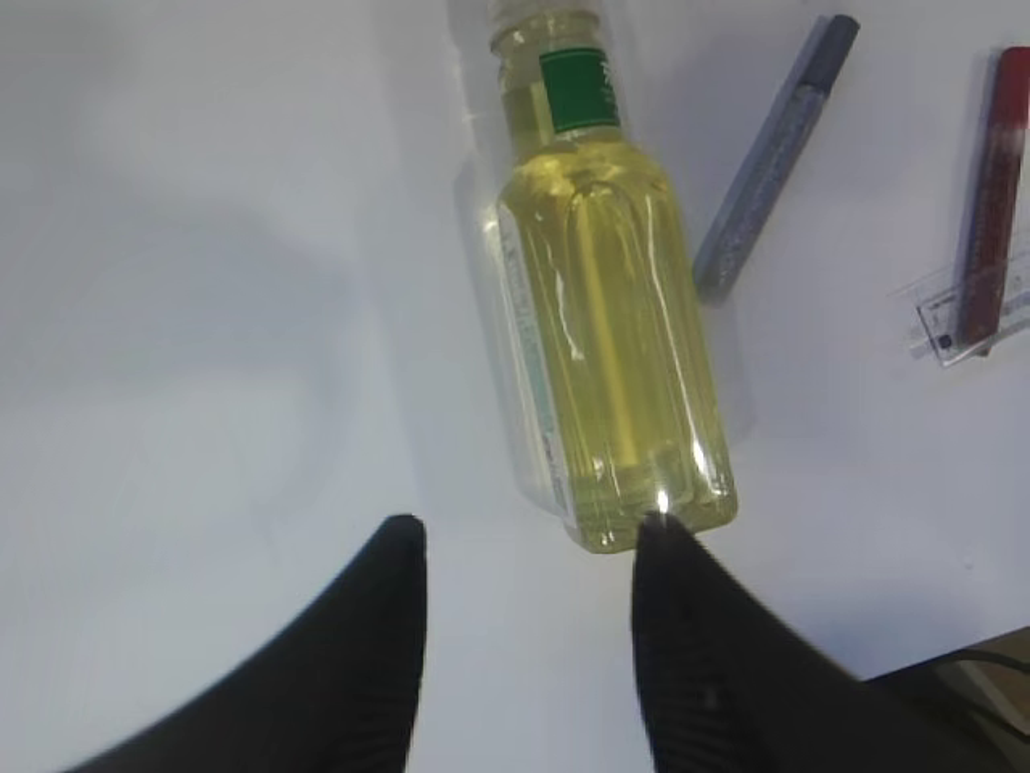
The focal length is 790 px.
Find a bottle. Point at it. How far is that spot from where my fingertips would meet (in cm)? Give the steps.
Where the fingertips would meet: pixel (530, 569), depth ≈ 12.0 cm
Bottle: pixel (588, 210), depth ≈ 26.7 cm
Ahead = object depth - fingertip depth = 26.7 - 12.0 = 14.7 cm
Right of the fingertips ≈ 2.2 cm
Down from the fingertips ≈ -8.2 cm
Distance = √(ahead² + right² + down²) = √(14.7² + 2.2² + (-8.2)²) = 17.0 cm
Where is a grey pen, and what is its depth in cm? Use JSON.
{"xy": [720, 261], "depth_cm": 32.7}
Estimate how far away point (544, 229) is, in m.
0.27
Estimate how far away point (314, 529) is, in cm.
31.4
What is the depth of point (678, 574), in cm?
9.7
